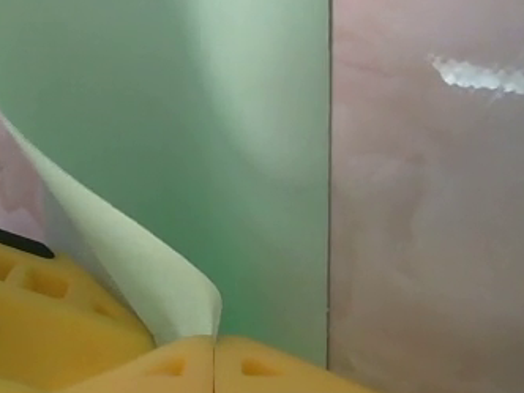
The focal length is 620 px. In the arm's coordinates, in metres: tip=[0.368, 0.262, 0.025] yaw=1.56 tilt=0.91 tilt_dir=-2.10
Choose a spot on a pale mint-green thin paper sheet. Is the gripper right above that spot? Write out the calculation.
Pale mint-green thin paper sheet: pixel (141, 32)
Spot straight below the gripper: (280, 343)
Gap right in the picture ≈ -0.032 m
Gap up in the picture ≈ 0.054 m
Picture right, in the arm's axes = (cos(yaw), sin(yaw)) = (cos(1.56), sin(1.56)) = (0.011, 1.000)
Picture up, in the arm's axes = (-sin(yaw), cos(yaw)) = (-1.000, 0.011)
Move = gap right × picture right + gap up × picture up = -0.032 × (0.011, 1.000) + 0.054 × (-1.000, 0.011) = (-0.054, -0.031) m
Goal = tip + move = (0.368, 0.262) + (-0.054, -0.031) = (0.314, 0.231) m
Distance to move = √((-0.054)² + (-0.031)²) = 0.062 m
Lined up (within 0.02 m)? 0.062 ≥ 0.02, so no
